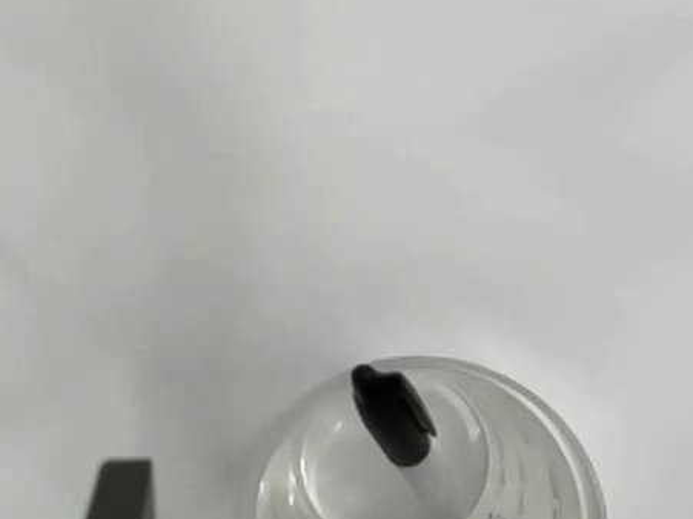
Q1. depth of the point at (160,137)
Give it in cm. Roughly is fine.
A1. 39 cm

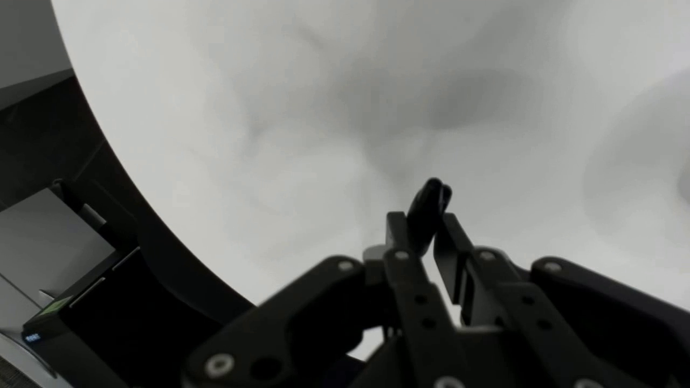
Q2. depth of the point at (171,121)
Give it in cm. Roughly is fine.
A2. 30 cm

